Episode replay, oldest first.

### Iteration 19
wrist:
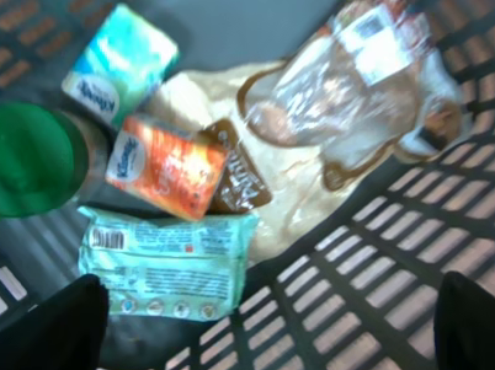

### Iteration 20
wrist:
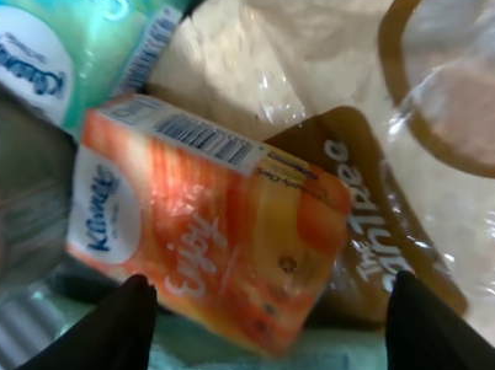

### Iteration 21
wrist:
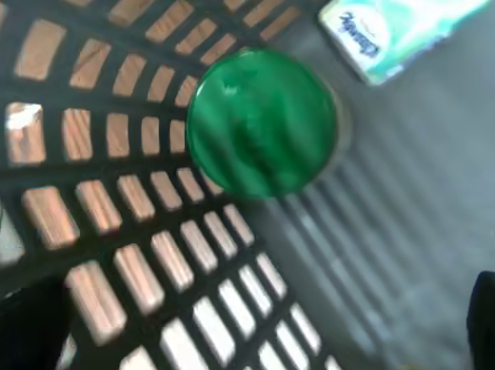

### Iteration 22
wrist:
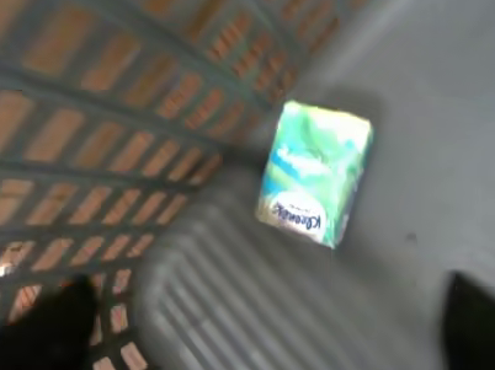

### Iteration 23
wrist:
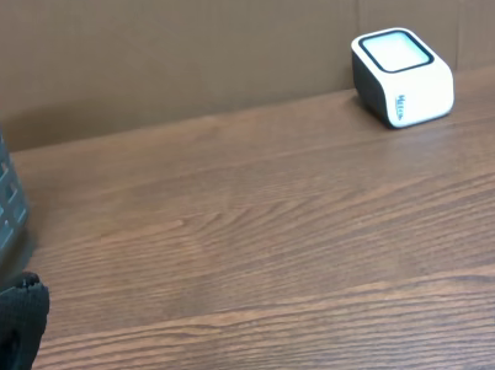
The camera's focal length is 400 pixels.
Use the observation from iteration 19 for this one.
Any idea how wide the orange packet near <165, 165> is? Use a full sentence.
In reality, the orange packet near <165, 165> is 5.3 centimeters wide.

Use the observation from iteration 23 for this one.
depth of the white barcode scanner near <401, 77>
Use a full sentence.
The white barcode scanner near <401, 77> is at a depth of 46.5 centimeters.

